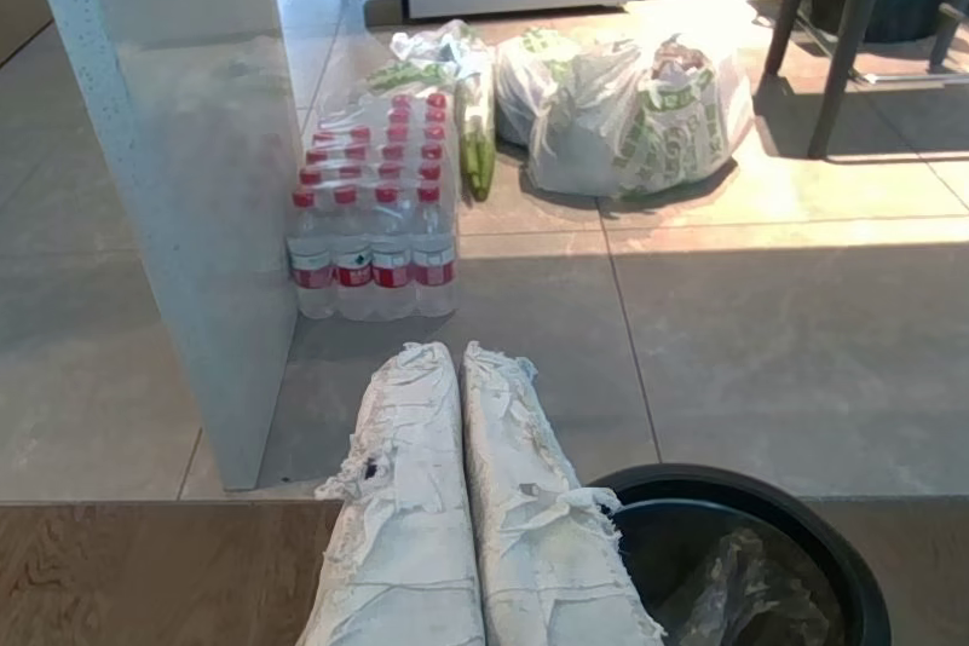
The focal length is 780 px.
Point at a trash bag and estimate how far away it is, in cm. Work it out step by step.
Location: (644, 116)
Edges: (535, 125), (751, 108)
Size in pixels = sqrt((751 - 535)**2 + (125 - 108)**2) = 217 px
Real size ~ 39.0 cm
Depth = focal length * real size / size in pixels = 780 * 39.0 / 217 = 140.2 cm
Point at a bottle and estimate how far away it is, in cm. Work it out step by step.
Location: (434, 253)
Edges: (433, 185), (433, 316)
Size in pixels = 316 - 185 = 131 px
Real size ~ 20.3 cm
Depth = focal length * real size / size in pixels = 780 * 20.3 / 131 = 120.9 cm
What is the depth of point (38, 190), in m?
1.73
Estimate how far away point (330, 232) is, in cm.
117.9
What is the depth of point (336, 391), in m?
1.15
